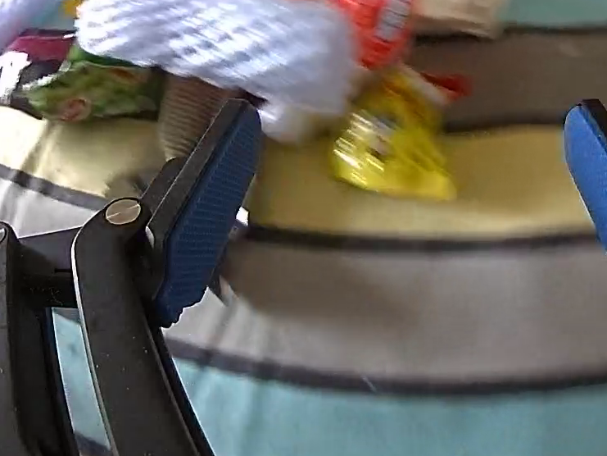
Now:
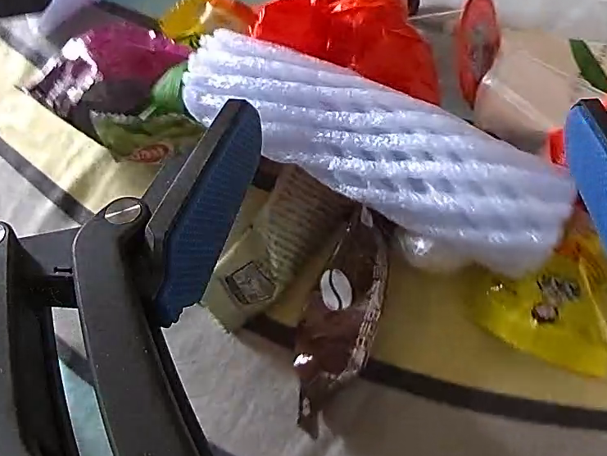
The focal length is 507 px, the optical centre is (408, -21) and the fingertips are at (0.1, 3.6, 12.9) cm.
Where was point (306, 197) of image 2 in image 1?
[186, 106]
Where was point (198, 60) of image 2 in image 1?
[85, 9]
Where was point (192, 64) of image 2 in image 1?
[81, 14]
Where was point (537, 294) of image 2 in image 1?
[367, 132]
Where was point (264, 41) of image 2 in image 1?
out of view
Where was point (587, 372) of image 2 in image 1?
[430, 196]
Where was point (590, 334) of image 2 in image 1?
[423, 161]
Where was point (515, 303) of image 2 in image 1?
[356, 148]
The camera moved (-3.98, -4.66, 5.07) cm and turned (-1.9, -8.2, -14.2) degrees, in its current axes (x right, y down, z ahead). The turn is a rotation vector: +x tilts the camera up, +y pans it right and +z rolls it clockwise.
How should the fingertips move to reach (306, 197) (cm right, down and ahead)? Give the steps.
In image 1: (186, 106)
Lens distortion: large, but it mostly cancels out here
Without the rotation = (186, 106) rotated by (1.9, 8.2, 14.2) degrees = (248, 36)
Shift in y = 36 - 197 = -161 px
Pixels from centre = 36 - (-21) = 57 px
Depth = (focal length × move down - pixels from centre × move ahead) / shift = (507 × (-4.66) - 57 × 5.07) / (-161) = (-2362.62 - 288.99) / (-161) = -2651.61 / (-161) = 16.5 cm
Right of the camera ≈ -3.6 cm
Down from the camera ≈ 7.7 cm
From the fingertips = (right, down, depth) - fingertips = (-3.6, 7.7, 16.5) - (0.1, 3.6, 12.9) = (-3.7, 4.1, 3.6) cm
If I closed now, would that point be between the fingertips? no
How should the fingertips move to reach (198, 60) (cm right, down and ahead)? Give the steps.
In image 1: (85, 9)
Lens distortion: too large to triangulate
Estimated depth ≈ 13.6 cm
Right of the camera ≈ -6.1 cm
Down from the camera ≈ 2.3 cm
From the fingertips = (right, down, depth) - fingertips = (-6.1, 2.3, 13.6) - (0.1, 3.6, 12.9) = (-6.2, -1.3, 0.7) cm
If I closed now, would that point be between the fingertips? no
